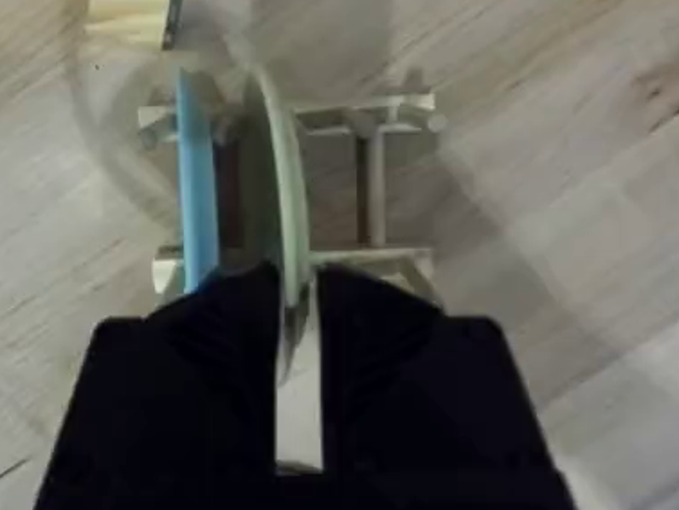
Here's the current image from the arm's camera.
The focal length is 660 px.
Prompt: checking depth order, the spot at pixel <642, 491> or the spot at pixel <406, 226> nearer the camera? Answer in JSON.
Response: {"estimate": "spot at pixel <406, 226>"}

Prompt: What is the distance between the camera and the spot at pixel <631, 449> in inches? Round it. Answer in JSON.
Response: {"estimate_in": 14}

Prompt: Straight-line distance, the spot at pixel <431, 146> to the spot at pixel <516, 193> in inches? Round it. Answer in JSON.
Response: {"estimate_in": 2}

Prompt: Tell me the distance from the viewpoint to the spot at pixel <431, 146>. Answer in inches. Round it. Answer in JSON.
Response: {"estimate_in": 12}

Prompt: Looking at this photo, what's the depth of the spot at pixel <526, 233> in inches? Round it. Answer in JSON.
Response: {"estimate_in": 13}

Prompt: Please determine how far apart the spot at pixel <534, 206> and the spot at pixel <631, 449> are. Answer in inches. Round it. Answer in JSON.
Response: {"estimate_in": 6}

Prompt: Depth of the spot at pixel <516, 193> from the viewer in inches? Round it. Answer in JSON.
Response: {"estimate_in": 12}

